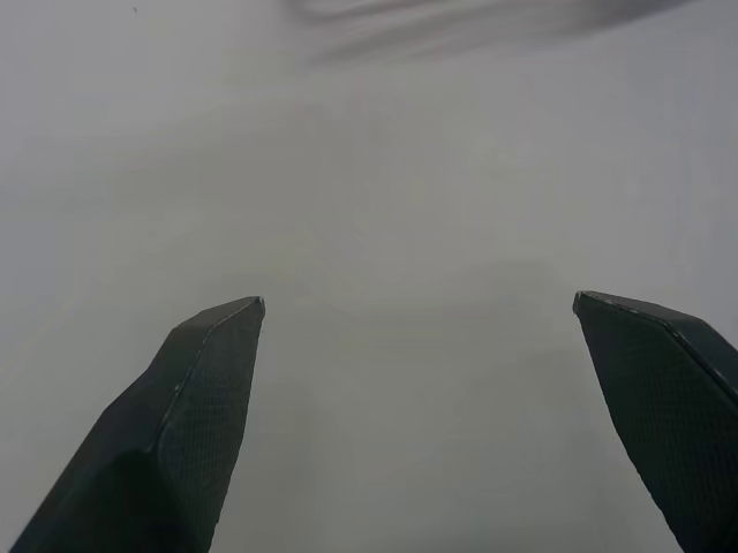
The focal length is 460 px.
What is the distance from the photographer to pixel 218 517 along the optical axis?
71 millimetres

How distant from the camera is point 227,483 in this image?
0.250 feet

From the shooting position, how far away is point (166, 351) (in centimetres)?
6.9

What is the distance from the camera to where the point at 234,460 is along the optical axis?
79 millimetres

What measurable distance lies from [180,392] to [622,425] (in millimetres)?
76

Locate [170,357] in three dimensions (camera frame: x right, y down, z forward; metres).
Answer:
(-0.030, 0.012, 0.068)

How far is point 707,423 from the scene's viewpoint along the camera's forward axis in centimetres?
6.2

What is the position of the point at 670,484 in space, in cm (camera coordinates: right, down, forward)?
(4.7, 3.2, 6.9)

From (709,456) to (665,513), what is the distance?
0.015 m

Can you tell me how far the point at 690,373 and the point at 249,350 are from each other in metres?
0.075

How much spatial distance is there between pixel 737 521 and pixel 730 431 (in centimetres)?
1.1

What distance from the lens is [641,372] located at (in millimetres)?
76

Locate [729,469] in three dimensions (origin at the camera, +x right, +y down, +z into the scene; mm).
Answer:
(47, 25, 59)

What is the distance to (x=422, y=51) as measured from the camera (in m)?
0.163

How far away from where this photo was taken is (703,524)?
0.206ft

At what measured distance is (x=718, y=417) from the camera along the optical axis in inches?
2.37
